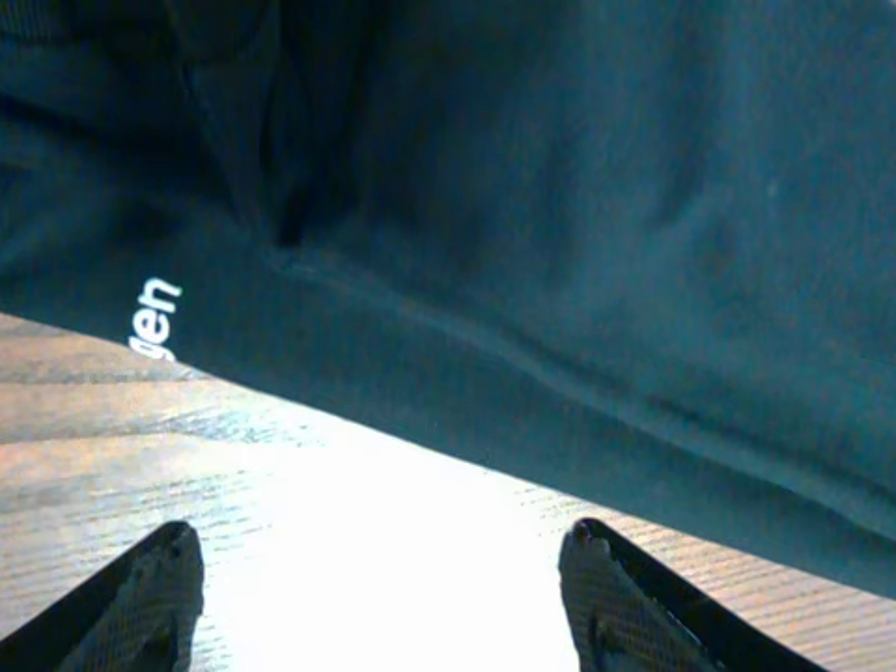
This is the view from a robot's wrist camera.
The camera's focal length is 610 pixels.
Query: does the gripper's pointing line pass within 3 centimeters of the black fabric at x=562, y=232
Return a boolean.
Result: false
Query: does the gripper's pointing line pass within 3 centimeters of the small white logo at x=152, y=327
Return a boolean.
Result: false
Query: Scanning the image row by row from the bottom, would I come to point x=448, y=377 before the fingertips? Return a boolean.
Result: false
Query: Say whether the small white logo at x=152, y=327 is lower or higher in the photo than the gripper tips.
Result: higher
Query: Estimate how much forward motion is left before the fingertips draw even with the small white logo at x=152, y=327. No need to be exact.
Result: approximately 7 centimeters
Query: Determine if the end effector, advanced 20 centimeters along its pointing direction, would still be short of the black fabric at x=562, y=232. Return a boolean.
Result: false
